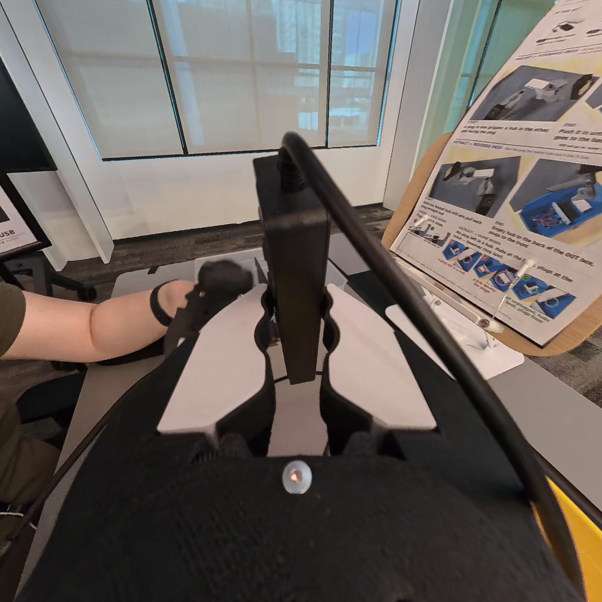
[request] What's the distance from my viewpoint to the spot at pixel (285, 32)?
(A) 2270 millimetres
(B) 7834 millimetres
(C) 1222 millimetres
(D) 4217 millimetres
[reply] A
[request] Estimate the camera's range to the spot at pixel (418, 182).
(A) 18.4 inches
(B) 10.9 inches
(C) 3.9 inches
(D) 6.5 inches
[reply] A
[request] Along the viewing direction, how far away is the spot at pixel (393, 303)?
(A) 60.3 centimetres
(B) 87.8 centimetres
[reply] A
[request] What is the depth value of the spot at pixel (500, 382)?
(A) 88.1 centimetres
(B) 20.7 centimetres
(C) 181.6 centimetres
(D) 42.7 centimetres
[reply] D
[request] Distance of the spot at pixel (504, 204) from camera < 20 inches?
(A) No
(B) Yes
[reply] B
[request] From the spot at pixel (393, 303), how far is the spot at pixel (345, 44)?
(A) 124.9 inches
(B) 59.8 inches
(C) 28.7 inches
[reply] A
